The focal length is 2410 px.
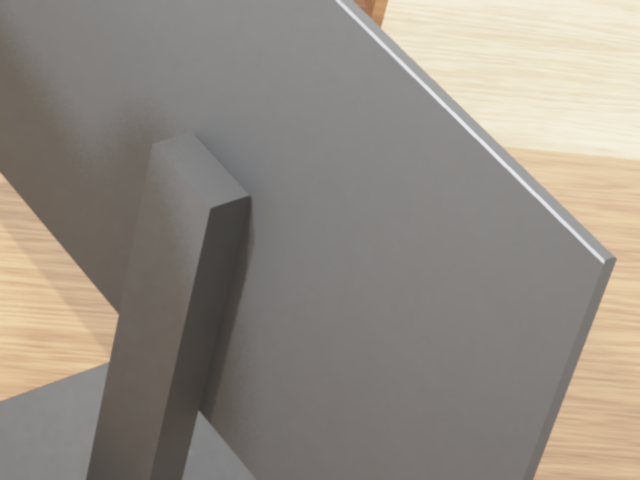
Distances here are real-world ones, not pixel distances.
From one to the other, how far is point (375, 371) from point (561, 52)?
2201 mm

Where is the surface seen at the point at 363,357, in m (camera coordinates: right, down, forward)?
(0.022, 0.059, 1.217)

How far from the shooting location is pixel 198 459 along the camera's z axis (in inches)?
58.36

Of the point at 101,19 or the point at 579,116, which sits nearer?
the point at 101,19

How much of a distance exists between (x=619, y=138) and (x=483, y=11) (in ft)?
0.976

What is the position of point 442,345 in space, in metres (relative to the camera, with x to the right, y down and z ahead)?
(0.059, 0.051, 1.159)

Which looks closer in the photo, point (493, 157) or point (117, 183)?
point (493, 157)

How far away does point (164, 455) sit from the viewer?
137.4 cm

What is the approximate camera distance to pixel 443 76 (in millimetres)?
3271

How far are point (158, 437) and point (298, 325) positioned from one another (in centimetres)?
14.5

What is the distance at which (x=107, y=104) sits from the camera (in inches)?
53.29

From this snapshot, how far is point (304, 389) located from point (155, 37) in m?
0.204

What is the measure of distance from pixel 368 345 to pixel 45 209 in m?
0.313

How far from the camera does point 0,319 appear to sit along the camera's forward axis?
1552 millimetres

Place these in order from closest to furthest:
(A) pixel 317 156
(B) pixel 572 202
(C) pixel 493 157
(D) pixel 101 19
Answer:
(C) pixel 493 157
(A) pixel 317 156
(D) pixel 101 19
(B) pixel 572 202

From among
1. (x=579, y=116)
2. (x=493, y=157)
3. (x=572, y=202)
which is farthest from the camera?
(x=579, y=116)

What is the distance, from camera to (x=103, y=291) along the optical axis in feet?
4.655

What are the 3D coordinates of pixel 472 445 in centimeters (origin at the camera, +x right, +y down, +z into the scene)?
(7.3, 9.9, 116.2)

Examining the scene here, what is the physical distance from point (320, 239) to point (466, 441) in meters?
0.131

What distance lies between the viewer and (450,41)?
10.938ft

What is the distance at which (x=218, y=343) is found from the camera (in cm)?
132.9

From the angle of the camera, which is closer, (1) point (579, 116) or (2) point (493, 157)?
(2) point (493, 157)

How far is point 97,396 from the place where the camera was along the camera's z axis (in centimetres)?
150.5
